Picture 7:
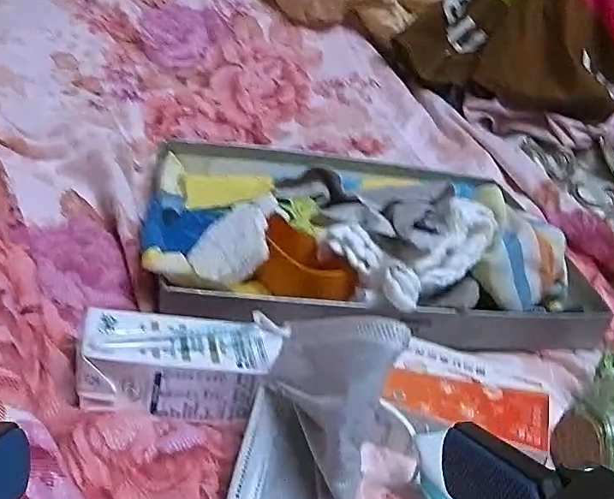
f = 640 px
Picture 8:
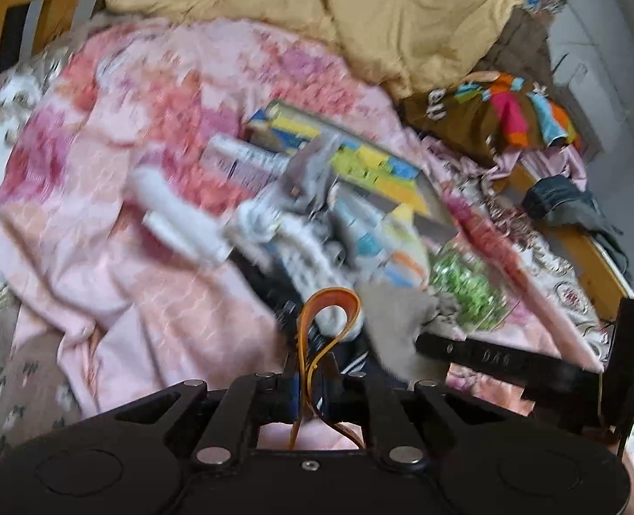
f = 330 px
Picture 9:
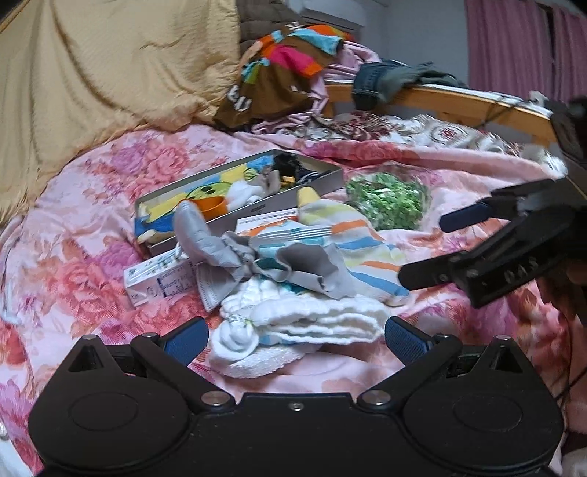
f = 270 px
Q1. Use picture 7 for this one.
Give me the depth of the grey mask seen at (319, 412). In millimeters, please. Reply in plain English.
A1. Around 256 mm.

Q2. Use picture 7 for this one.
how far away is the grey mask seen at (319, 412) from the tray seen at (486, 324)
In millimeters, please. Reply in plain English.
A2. Close to 209 mm.

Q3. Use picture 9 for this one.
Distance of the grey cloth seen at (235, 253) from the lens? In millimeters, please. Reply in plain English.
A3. It's 228 mm away.

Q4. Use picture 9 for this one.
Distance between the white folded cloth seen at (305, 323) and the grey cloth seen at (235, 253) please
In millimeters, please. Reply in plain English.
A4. The distance is about 94 mm.

